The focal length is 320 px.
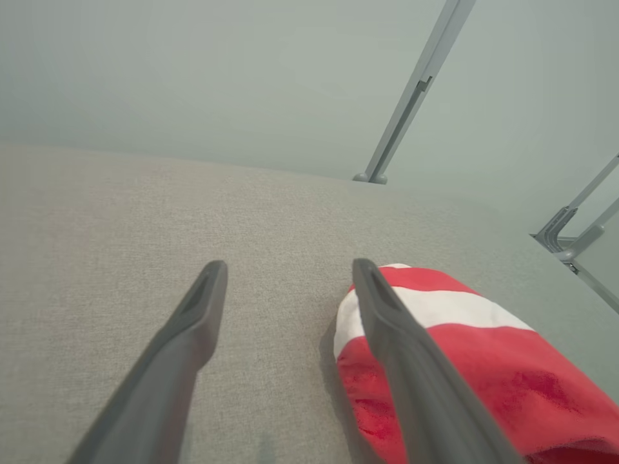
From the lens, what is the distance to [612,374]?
0.338 m

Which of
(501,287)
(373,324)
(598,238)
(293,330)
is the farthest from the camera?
(598,238)

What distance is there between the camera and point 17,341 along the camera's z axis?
166mm

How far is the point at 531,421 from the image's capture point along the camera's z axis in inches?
5.43

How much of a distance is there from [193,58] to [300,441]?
0.623 meters

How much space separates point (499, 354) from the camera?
6.55 inches

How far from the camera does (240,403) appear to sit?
185 millimetres

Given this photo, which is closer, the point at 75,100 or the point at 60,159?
the point at 60,159

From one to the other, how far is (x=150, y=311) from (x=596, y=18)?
3.651 ft

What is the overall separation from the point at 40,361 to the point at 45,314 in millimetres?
32

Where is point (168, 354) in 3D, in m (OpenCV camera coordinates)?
(-0.031, 0.027, 0.068)

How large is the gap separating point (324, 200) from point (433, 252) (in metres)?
0.150

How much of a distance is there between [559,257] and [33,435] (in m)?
1.552

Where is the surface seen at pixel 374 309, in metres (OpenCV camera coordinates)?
(0.017, 0.020, 0.082)

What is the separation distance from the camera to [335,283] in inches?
11.41

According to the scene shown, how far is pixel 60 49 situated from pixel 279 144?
1.396 ft

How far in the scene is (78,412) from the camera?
0.153 m

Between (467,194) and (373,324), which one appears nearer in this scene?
(373,324)

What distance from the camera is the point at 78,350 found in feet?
0.574

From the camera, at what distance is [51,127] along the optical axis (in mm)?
565

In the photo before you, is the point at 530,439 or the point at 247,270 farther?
the point at 247,270

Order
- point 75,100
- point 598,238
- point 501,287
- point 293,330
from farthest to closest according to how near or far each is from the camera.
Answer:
point 598,238
point 75,100
point 501,287
point 293,330

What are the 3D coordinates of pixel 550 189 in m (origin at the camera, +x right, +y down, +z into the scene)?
(0.860, -0.153, 1.158)
